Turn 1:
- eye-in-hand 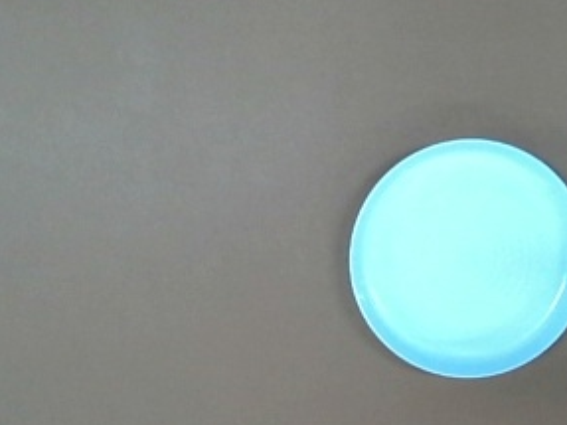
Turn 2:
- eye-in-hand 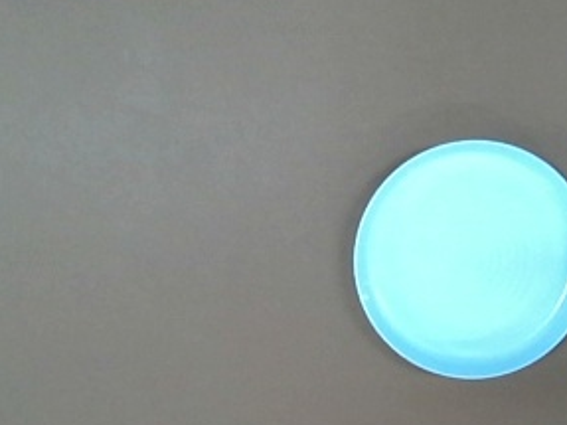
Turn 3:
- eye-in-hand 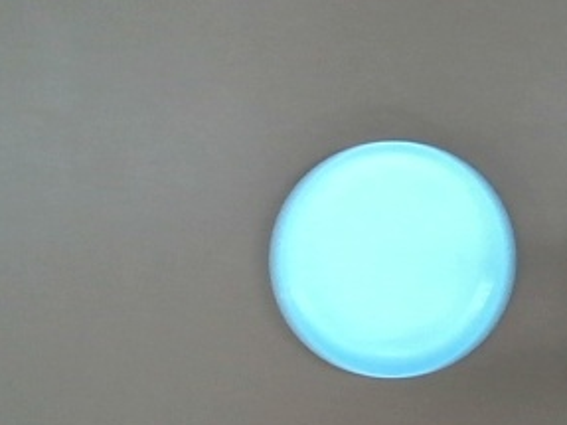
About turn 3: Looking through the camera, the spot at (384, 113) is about 61.0 centimetres away.
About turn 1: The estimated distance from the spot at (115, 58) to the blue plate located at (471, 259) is 32.0 centimetres.
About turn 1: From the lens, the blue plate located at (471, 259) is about 59.6 centimetres away.
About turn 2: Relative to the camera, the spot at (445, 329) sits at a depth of 60.0 centimetres.
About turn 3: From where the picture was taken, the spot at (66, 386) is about 63.3 centimetres away.
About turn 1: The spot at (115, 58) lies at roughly 63.4 centimetres from the camera.
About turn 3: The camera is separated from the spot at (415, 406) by 61.5 centimetres.
